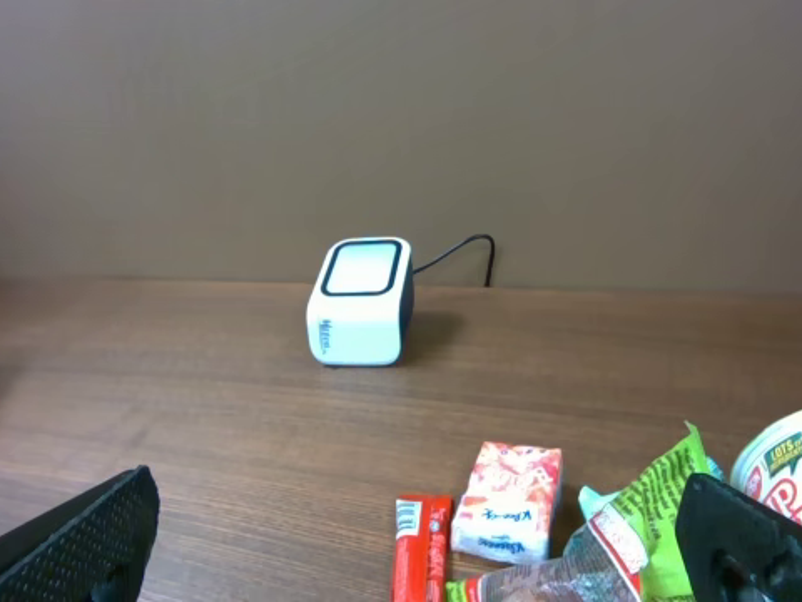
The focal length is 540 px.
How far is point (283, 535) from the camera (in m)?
0.33
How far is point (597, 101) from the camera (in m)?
0.52
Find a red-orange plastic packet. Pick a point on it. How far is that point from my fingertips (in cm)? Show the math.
Where the fingertips would meet: at (416, 499), depth: about 9.5 cm
Red-orange plastic packet: at (425, 510), depth: about 32.6 cm
Ahead = object depth - fingertip depth = 32.6 - 9.5 = 23.1 cm
Right of the fingertips: about 0.5 cm
Down from the fingertips: about 9.2 cm
Straight-line distance = sqrt(ahead^2 + right^2 + down^2) = sqrt(23.1^2 + 0.5^2 + 9.2^2) = 24.9 cm
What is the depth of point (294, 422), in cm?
43.8
